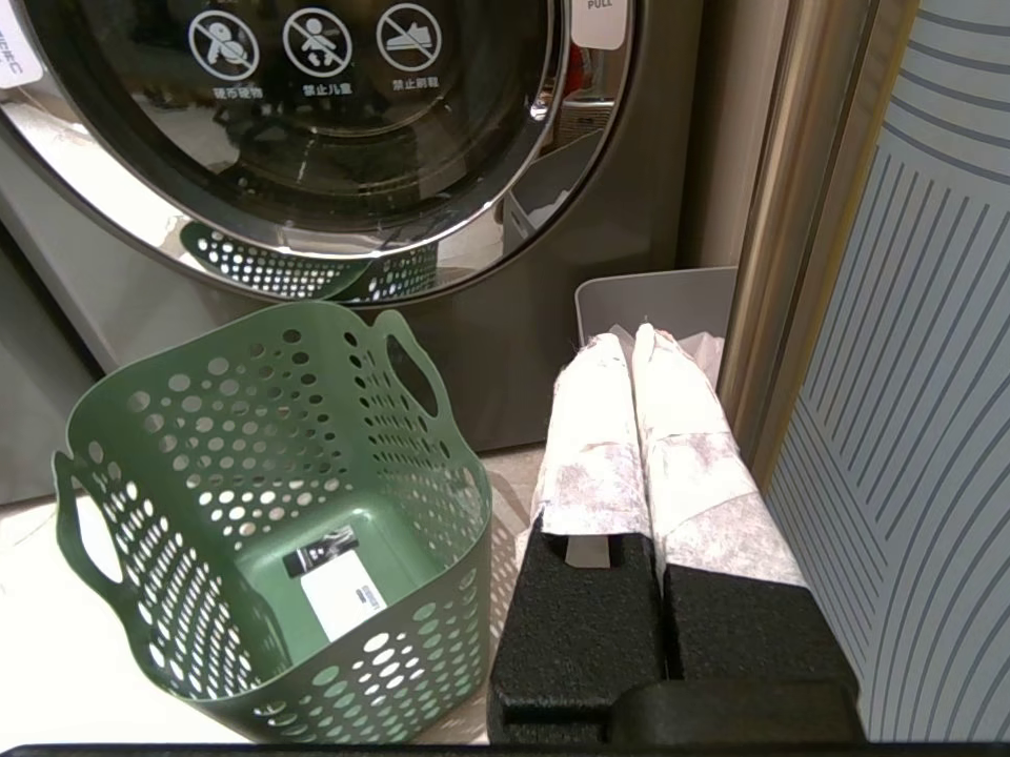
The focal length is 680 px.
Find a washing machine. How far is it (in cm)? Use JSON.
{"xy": [236, 156], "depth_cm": 60.7}
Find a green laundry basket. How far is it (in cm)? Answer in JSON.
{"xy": [259, 443], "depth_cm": 77.9}
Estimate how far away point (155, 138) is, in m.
0.584
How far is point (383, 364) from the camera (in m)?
0.673
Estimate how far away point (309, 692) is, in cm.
46.2
